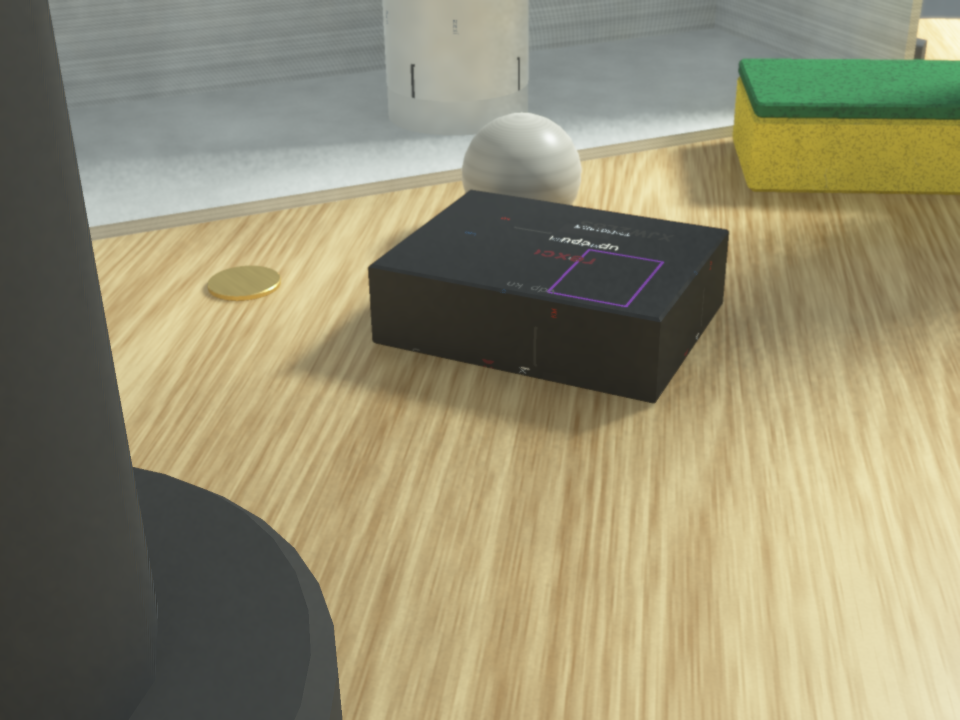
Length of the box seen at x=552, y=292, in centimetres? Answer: ~10.5 cm
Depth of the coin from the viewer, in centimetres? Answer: ~40.2 cm
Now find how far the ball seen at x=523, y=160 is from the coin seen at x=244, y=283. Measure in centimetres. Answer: ~10.3 cm
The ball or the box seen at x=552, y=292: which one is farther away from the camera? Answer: The ball
